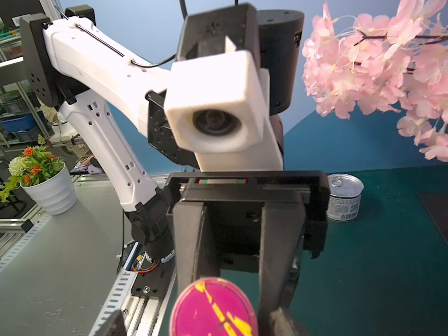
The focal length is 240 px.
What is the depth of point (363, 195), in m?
0.548
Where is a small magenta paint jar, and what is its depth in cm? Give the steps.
Position in the image: (214, 322)
Opposite edges: (169, 331), (257, 331)
Apparent size = 257 - 169 = 88 px
Physical size ≈ 3.3 cm
Depth = focal length × physical size / apparent size = 240 × 3.3 / 88 = 9.0 cm
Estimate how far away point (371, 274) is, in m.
0.404
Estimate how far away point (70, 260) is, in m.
0.593
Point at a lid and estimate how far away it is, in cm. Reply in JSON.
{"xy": [347, 186], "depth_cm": 49.2}
